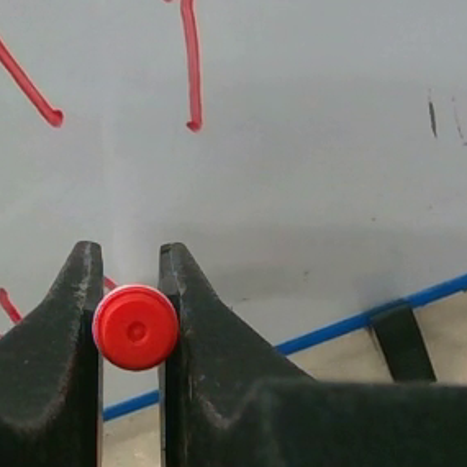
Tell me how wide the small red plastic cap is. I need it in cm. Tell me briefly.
Approximately 1.1 cm.
